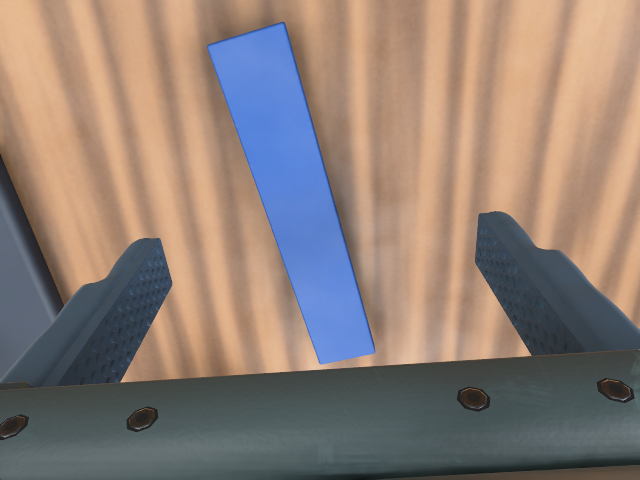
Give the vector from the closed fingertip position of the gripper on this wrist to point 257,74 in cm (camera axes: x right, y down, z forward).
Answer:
(-2.3, -6.6, 0.8)

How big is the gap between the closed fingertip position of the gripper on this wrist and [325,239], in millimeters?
41

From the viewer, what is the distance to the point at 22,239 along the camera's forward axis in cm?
21.5

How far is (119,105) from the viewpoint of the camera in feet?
0.645

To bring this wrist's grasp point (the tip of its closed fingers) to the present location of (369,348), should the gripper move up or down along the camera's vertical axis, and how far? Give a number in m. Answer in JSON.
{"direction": "down", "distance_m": 0.052}

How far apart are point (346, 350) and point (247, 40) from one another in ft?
0.496

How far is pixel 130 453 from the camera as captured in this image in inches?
2.55

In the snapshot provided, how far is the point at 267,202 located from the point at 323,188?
0.98 inches

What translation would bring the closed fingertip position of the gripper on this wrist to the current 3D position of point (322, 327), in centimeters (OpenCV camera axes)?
(0.1, 4.0, 6.3)

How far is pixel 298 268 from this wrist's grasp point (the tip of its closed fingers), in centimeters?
4.9

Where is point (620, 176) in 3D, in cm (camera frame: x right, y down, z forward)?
(14.0, -2.9, 21.2)

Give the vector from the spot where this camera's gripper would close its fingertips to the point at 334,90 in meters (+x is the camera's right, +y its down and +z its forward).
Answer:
(0.006, -0.067, 0.030)

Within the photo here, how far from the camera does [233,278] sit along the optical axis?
0.777 feet

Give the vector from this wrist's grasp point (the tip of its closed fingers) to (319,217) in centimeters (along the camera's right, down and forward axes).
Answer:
(0.0, -1.3, 3.5)

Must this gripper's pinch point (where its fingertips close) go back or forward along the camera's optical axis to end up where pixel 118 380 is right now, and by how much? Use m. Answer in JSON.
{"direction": "back", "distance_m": 0.041}

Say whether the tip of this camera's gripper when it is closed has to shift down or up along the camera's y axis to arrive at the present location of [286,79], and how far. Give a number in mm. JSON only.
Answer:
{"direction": "up", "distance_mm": 64}

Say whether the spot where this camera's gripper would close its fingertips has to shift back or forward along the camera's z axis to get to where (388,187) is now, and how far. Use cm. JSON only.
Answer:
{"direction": "forward", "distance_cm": 5.0}

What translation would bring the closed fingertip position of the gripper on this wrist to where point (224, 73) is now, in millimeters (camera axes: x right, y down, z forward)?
(-36, -66, 8)

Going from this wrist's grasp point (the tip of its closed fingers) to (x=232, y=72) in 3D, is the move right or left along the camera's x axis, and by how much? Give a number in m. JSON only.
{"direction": "left", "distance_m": 0.033}
